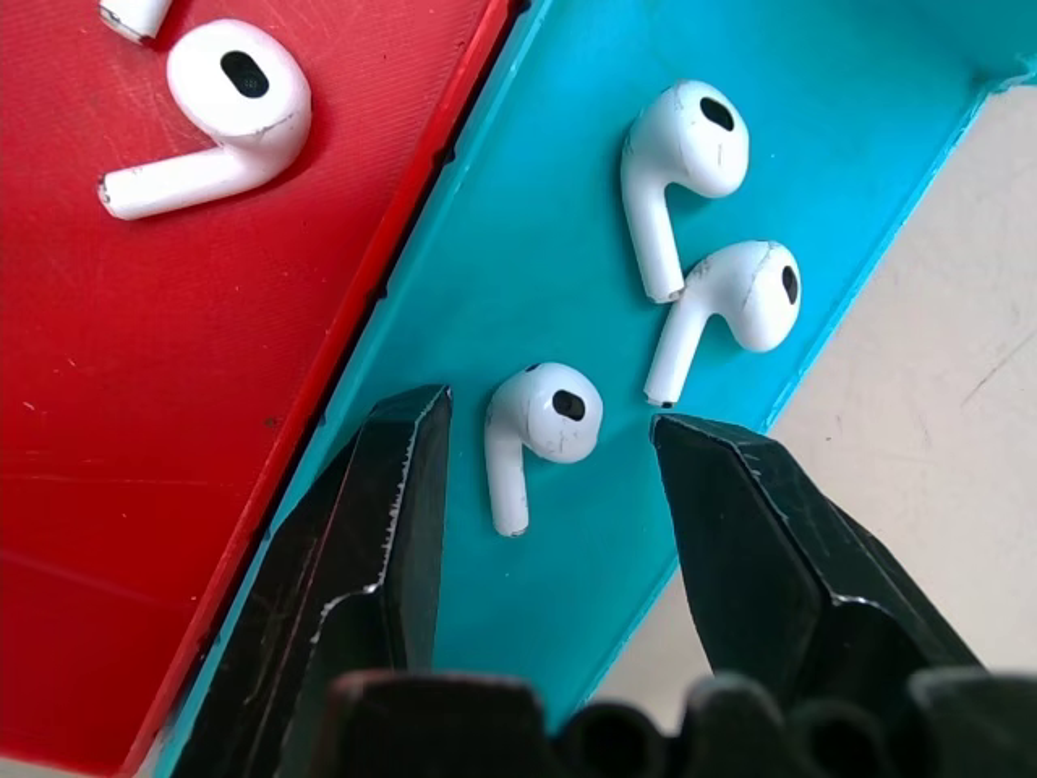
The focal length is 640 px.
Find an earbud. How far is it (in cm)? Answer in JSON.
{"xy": [235, 81], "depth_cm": 7.7}
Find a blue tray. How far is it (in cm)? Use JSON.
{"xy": [854, 93], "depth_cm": 10.2}
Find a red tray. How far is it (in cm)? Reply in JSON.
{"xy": [174, 341], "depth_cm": 9.5}
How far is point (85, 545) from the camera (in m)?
0.103
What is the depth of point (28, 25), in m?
0.082
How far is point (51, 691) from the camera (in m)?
0.089
